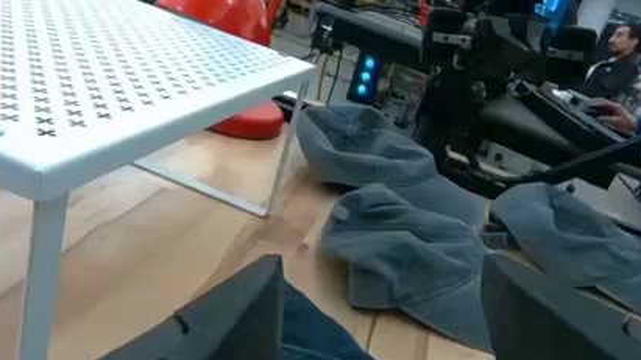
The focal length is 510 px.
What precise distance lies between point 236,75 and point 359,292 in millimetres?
206

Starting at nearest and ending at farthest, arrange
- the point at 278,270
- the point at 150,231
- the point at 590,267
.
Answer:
the point at 278,270 < the point at 150,231 < the point at 590,267

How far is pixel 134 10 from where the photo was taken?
0.447 meters

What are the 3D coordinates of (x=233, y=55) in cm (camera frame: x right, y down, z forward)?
(-6.9, -9.9, 40.4)

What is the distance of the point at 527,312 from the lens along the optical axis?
3.26 inches

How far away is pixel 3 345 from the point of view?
0.987 feet

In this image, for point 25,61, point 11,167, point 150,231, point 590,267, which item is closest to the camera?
point 11,167

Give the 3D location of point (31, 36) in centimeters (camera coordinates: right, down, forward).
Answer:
(-16.7, -8.3, 29.8)

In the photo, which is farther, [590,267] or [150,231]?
[590,267]

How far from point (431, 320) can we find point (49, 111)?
0.329m

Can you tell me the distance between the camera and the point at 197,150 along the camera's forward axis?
2.106 feet

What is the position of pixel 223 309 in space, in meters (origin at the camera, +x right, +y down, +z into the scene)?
(-0.015, 0.020, 0.078)

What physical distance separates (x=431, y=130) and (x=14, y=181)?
0.629 m

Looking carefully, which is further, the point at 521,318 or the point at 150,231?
the point at 150,231

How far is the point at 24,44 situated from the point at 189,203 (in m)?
0.260

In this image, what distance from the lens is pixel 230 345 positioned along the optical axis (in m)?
0.072

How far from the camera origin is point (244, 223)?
0.512 m

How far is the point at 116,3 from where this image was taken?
450 millimetres

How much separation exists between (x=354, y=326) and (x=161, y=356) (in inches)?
14.21

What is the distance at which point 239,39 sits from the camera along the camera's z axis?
459 millimetres

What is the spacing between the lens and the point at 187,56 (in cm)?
35.6

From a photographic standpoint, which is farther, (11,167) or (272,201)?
(272,201)

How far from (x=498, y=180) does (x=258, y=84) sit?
632 mm
